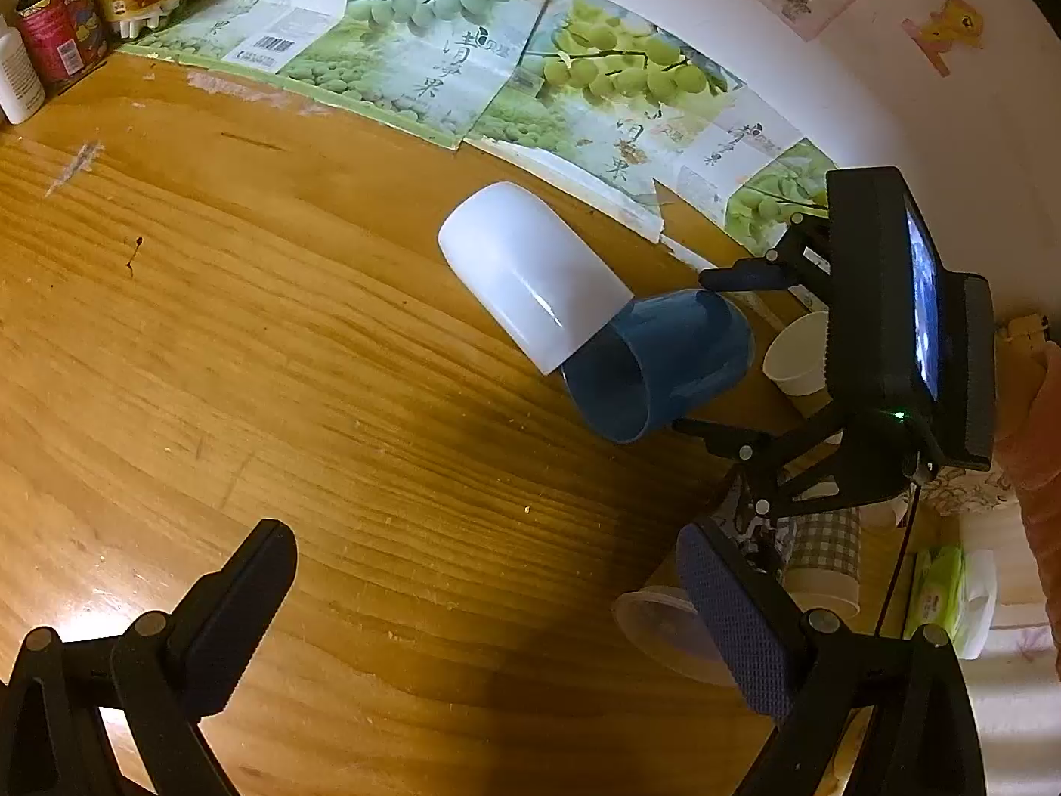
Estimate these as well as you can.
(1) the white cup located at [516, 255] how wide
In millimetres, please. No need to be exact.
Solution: 56
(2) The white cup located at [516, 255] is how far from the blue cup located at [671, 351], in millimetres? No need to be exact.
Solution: 86
